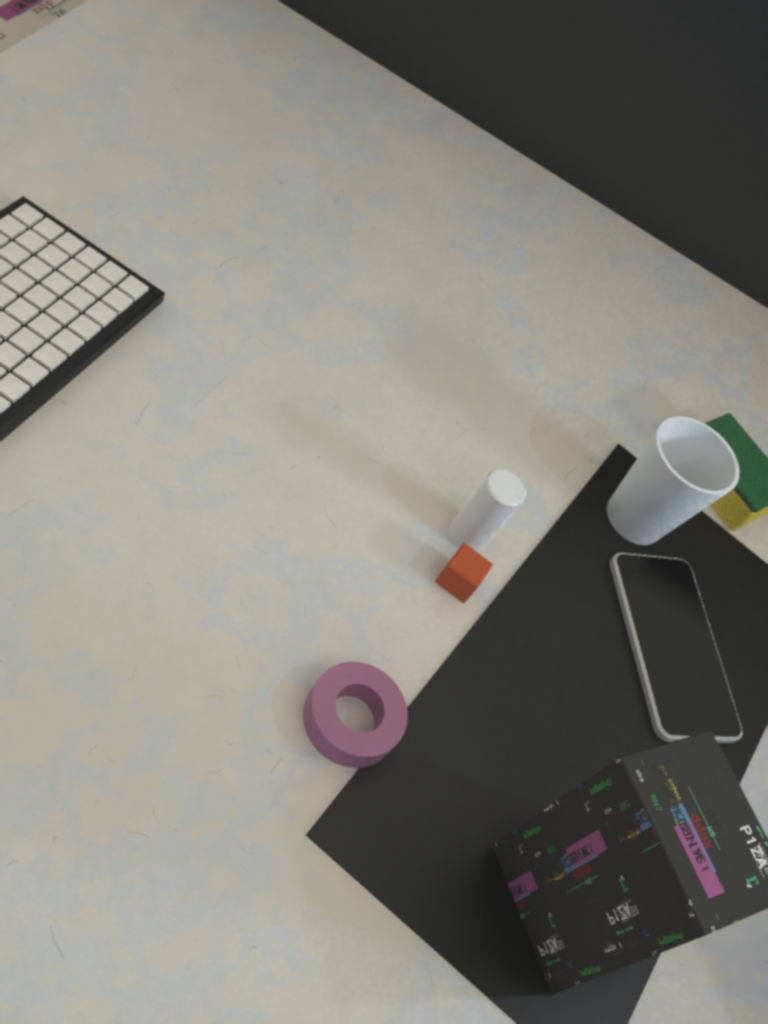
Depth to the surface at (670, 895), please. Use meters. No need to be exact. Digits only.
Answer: 0.51
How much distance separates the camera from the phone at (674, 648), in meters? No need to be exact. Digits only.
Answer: 0.78
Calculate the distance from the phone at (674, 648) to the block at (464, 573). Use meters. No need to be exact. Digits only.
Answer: 0.18
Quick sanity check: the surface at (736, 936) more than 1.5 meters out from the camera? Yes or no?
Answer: No
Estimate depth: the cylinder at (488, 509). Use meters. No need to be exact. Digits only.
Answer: 0.73
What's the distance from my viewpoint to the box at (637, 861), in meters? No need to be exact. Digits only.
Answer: 0.53
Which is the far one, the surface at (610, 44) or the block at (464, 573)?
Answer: surface at (610, 44)
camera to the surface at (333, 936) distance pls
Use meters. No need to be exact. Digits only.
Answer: 0.58
